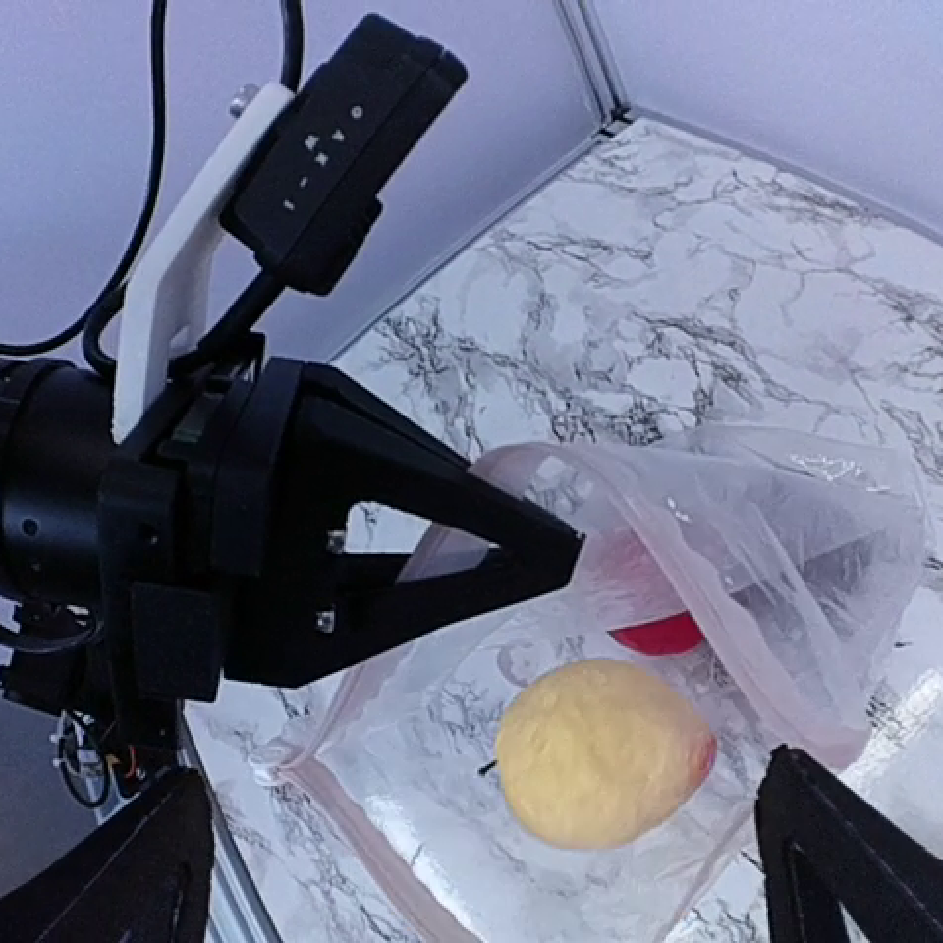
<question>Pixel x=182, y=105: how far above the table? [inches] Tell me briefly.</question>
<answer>It's 10.4 inches up.</answer>
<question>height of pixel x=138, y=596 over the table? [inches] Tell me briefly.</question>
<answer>It's 12.7 inches up.</answer>
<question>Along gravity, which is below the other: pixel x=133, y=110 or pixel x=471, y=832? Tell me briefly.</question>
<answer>Pixel x=471, y=832 is lower.</answer>
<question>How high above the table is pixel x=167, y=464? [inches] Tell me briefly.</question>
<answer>Its height is 13.0 inches.</answer>
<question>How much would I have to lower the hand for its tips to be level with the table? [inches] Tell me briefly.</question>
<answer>I'd estimate 11.5 inches.</answer>
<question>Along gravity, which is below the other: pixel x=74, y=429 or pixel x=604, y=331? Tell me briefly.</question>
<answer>It's pixel x=604, y=331.</answer>
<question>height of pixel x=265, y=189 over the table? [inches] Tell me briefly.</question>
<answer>It's 13.6 inches up.</answer>
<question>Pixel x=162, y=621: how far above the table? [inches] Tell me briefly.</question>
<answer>It's 12.5 inches up.</answer>
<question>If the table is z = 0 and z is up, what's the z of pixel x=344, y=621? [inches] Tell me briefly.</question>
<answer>It's 10.6 inches up.</answer>
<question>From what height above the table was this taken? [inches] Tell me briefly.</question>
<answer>It's 15.4 inches up.</answer>
